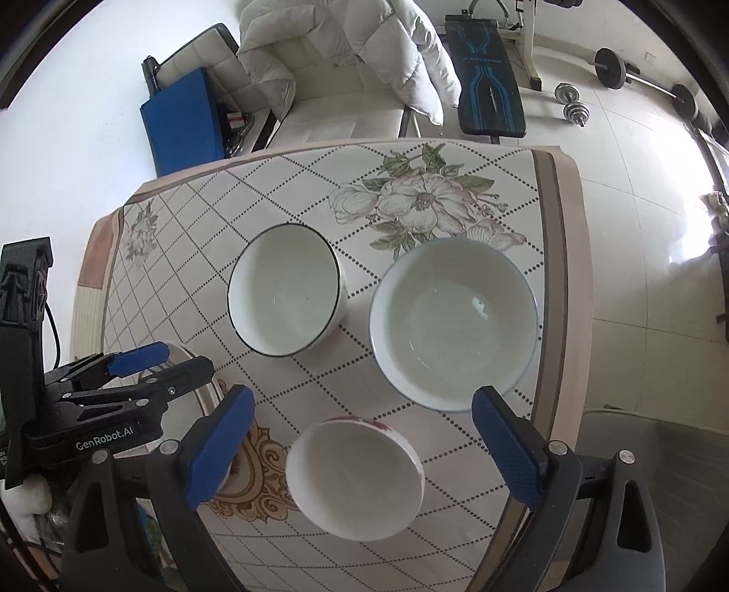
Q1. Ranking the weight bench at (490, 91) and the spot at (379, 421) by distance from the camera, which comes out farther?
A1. My answer is the weight bench at (490, 91).

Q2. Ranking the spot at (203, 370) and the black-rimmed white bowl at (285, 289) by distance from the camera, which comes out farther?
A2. My answer is the black-rimmed white bowl at (285, 289).

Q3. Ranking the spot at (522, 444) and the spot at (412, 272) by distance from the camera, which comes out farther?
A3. My answer is the spot at (412, 272).

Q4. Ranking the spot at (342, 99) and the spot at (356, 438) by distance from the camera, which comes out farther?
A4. My answer is the spot at (342, 99).

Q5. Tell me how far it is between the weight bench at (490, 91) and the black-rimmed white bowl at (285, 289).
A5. They're about 124.5 cm apart.

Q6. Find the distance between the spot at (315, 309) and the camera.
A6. 26.8 cm.

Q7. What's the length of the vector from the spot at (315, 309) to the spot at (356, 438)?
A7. Best guess: 12.6 cm.

